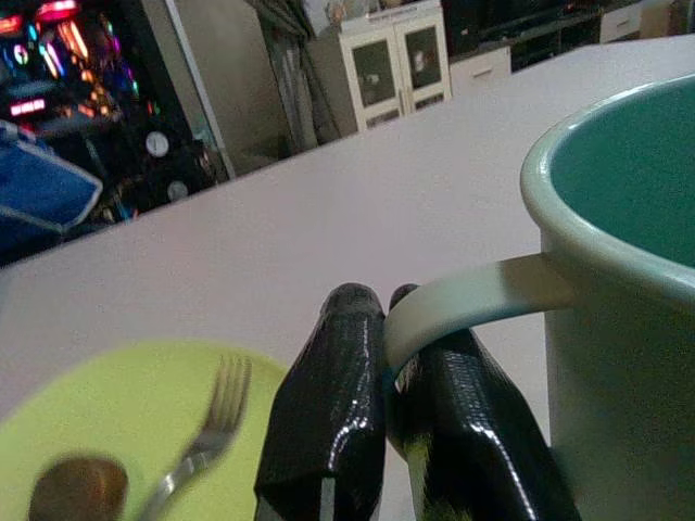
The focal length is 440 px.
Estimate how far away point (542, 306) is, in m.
0.07
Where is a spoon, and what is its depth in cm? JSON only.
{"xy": [76, 488], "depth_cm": 22.1}
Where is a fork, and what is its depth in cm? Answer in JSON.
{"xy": [207, 429], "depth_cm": 24.3}
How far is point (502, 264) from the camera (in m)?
0.08
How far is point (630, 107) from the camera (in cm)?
9.8
